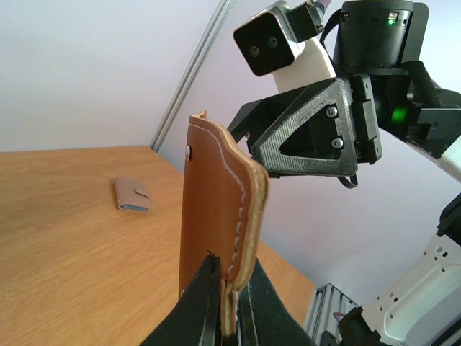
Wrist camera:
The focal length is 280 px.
From the image, the width of the small taupe wallet located at [133, 197] is estimated at 77 millimetres.
Relative to the camera, the small taupe wallet located at [133, 197] sits at a depth of 653 millimetres.
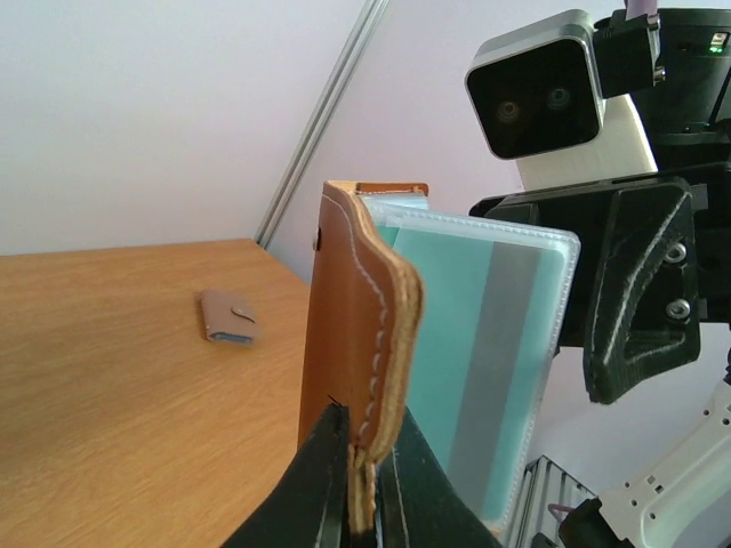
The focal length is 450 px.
Relative to the camera, the small taupe wallet located at [230, 320] sits at a depth of 665 millimetres.
